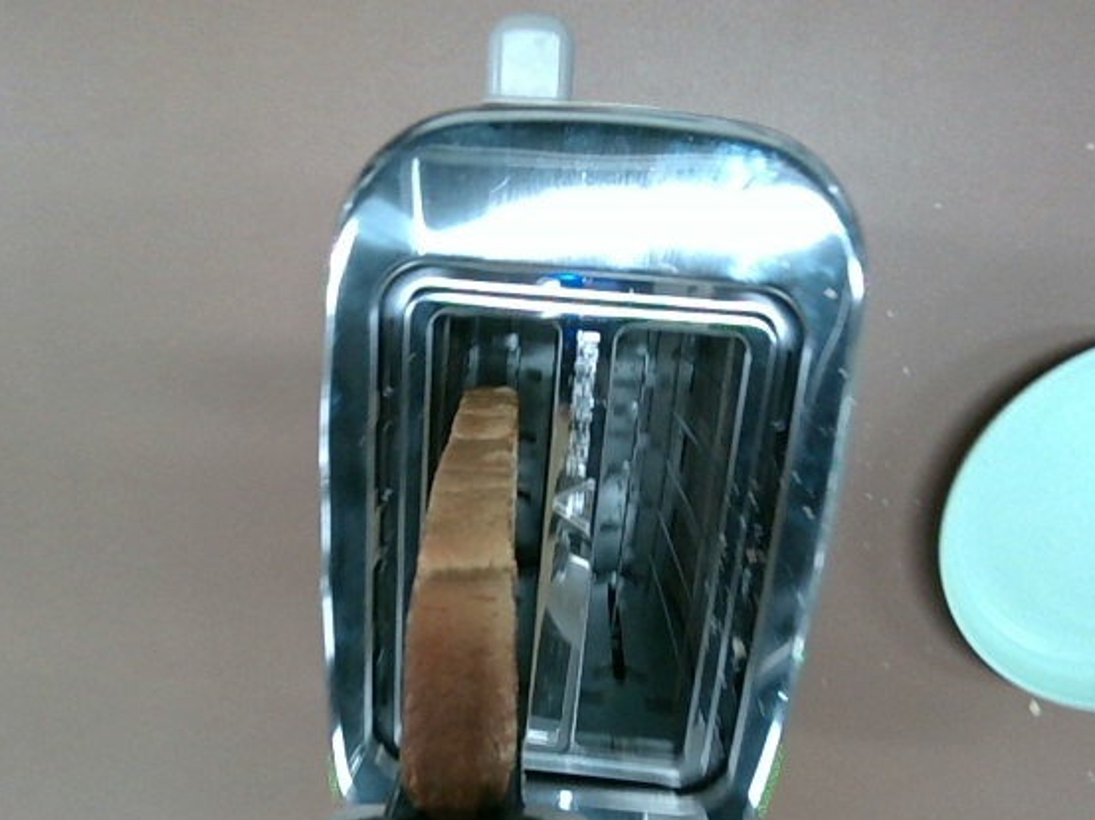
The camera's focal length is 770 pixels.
Input: The slice: how wide? Reply in plain English.
Output: Roughly 0.018 m.
